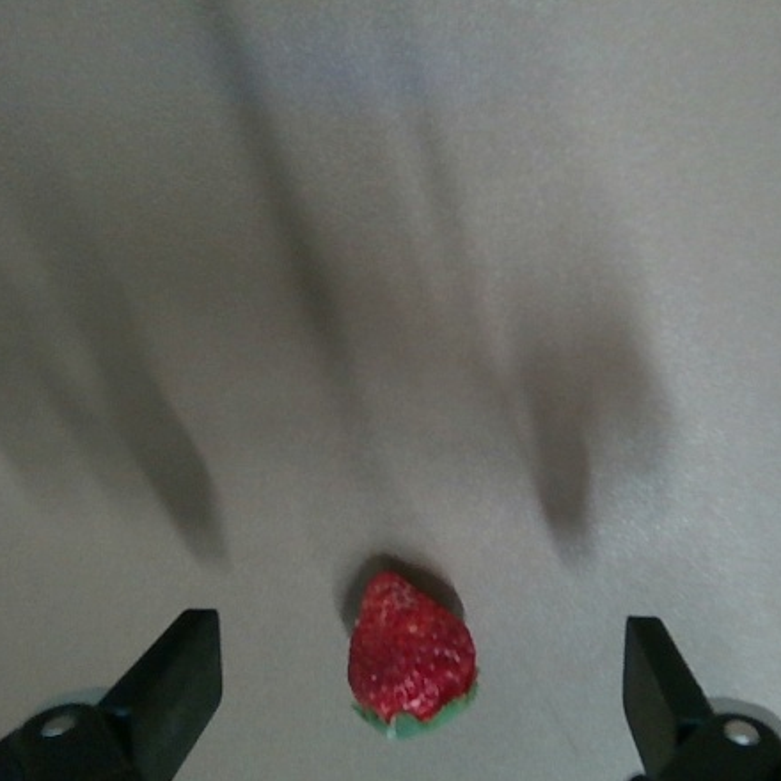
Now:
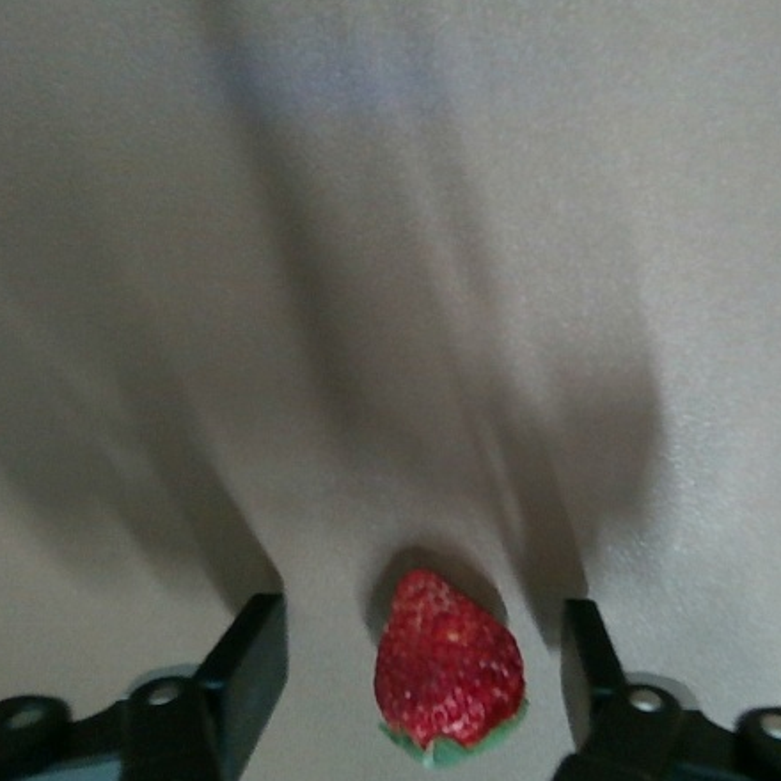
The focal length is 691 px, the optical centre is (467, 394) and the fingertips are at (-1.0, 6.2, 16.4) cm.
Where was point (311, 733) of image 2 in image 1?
[294, 715]
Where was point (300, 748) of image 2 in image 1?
[285, 727]
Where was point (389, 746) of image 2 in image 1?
[360, 722]
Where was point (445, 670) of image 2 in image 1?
[405, 656]
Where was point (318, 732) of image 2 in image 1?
[300, 713]
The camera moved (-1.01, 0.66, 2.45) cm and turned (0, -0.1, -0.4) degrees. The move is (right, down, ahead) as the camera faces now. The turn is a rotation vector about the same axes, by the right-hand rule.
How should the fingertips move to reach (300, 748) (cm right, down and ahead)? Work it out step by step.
In image 1: (285, 727)
Lens distortion: small
Without the rotation = (285, 727) rotated by (0, 0.1, 0.4) degrees = (284, 726)
Shift in y = 726 - 748 = -22 px
Pixels from centre = 726 - 394 = 332 px
Depth = (focal length · move down - pixels from centre · move ahead) / shift = (691 · 0.66 - 332 · 2.45) / (-22) = (456.06 - 813.4) / (-22) = -357.34 / (-22) = 16.2 cm
Right of the camera = (x - centre x) · depth / focal length = (300 - 467) · 16.2 / 691 = -3.9 cm
Down from the camera = (y - centre y) · depth / focal length = (748 - 394) · 16.2 / 691 = 8.3 cm
From the fingertips = (right, down, depth) - fingertips = (-3.9, 8.3, 16.2) - (-1.0, 6.2, 16.4) = (-2.9, 2.1, -0.2) cm
Between the fingers? no
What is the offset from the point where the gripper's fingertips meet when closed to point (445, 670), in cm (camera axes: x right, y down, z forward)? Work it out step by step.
In image 1: (405, 656)
Lens distortion: small
Without the rotation = (405, 656) rotated by (0, 0.1, 0.4) degrees = (404, 656)
Shift in x = 404 - 445 = -41 px
Pixels from centre = 404 - 467 = -63 px
Depth = (focal length · move right - pixels from centre · move ahead) / shift = (691 · (-1.01) - (-63) · 2.45) / (-41) = (-697.91 - (-154.35)) / (-41) = -543.56 / (-41) = 13.3 cm
Right of the camera = (x - centre x) · depth / focal length = (445 - 467) · 13.3 / 691 = -0.4 cm
Down from the camera = (y - centre y) · depth / focal length = (670 - 394) · 13.3 / 691 = 5.3 cm
From the fingertips = (right, down, depth) - fingertips = (-0.4, 5.3, 13.3) - (-1.0, 6.2, 16.4) = (0.6, -0.9, -3.1) cm
Between the fingers? maybe
